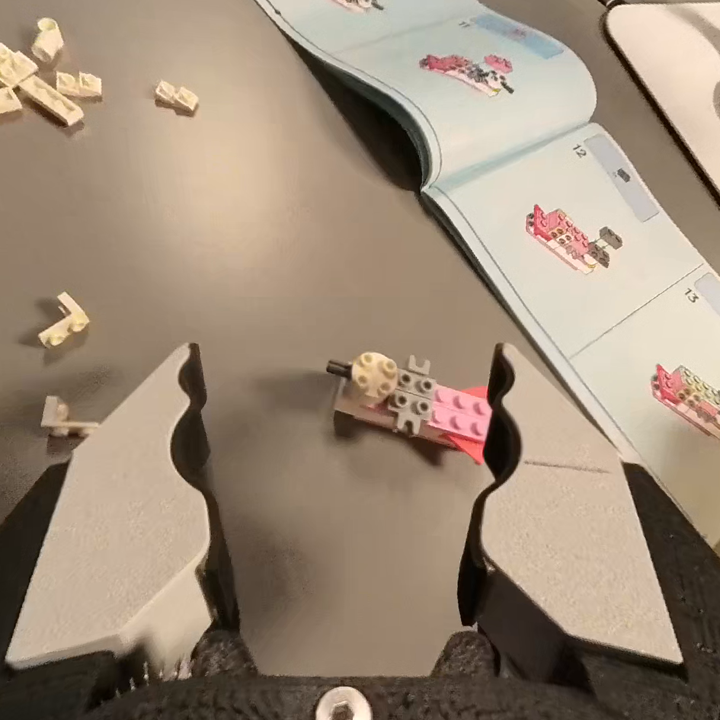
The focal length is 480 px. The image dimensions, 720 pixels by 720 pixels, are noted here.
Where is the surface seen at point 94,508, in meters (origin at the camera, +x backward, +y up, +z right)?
(-0.077, -0.025, -0.045)

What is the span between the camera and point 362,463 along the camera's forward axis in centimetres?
17.3

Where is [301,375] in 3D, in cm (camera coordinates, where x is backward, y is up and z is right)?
(-18.1, -0.7, -2.3)

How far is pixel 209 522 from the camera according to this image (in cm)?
7.5

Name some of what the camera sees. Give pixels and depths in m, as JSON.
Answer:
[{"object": "tabletop", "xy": [210, 217], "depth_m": 0.197}]

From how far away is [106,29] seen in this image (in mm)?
222

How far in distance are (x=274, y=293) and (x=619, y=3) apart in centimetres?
33.8

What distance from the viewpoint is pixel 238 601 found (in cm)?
14.4

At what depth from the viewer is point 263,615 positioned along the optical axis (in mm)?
145

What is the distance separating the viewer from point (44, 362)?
0.158m

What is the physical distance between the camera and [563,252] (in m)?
0.237

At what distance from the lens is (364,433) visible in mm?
178
